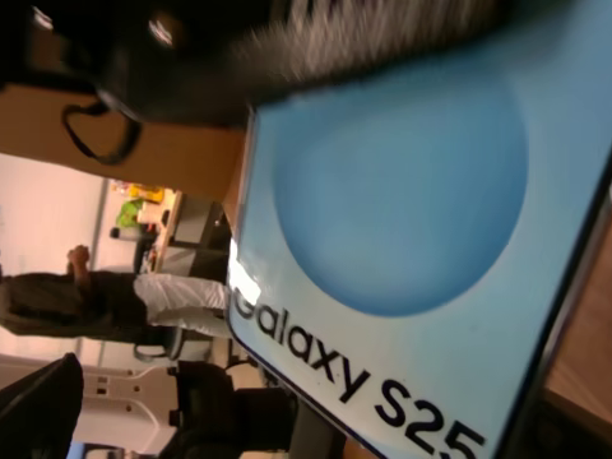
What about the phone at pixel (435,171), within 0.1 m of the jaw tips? yes
